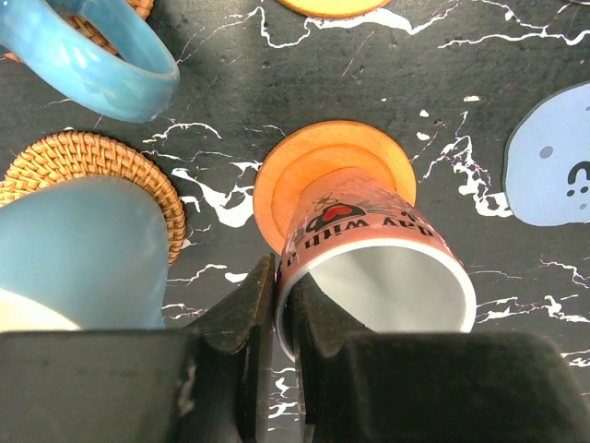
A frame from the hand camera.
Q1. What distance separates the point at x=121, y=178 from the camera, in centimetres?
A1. 18.4 centimetres

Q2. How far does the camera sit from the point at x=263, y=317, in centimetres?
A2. 9.0 centimetres

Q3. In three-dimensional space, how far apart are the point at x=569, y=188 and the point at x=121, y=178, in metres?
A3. 0.247 metres

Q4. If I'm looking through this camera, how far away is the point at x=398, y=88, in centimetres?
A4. 17.6 centimetres

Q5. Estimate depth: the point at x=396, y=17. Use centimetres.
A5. 16.1 centimetres

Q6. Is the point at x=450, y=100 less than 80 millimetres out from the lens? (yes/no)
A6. no

